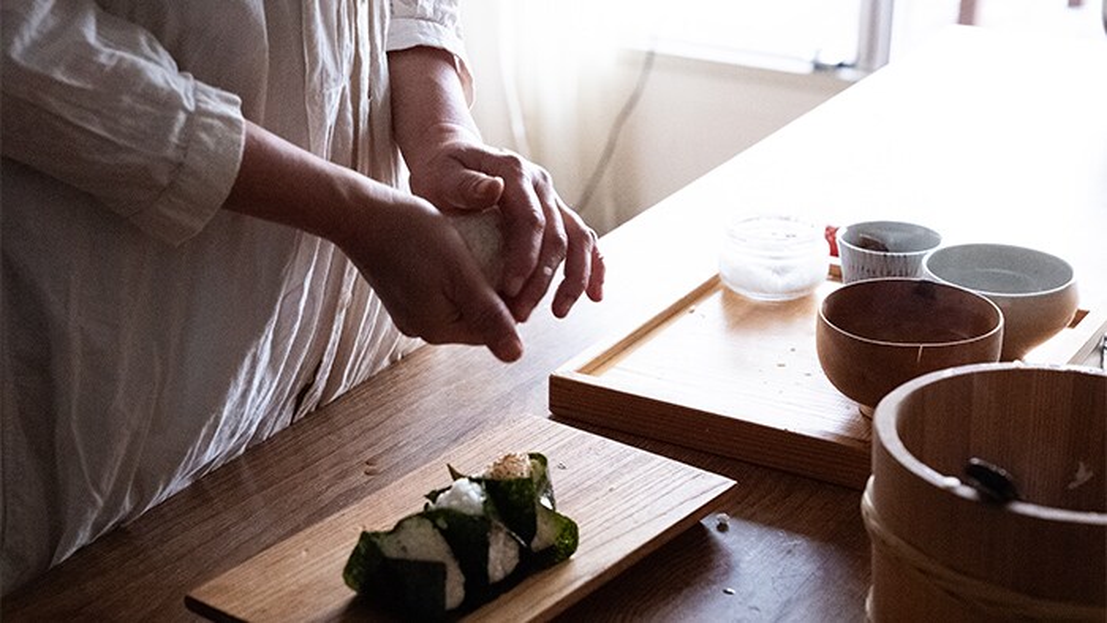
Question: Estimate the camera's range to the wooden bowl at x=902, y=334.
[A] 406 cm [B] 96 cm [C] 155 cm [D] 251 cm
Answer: C

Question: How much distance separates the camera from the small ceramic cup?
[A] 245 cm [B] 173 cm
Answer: B

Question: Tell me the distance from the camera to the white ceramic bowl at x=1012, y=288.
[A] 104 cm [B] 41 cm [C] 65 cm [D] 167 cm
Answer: D

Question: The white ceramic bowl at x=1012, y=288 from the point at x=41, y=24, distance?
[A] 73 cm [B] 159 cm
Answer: A

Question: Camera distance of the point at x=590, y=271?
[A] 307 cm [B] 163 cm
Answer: B

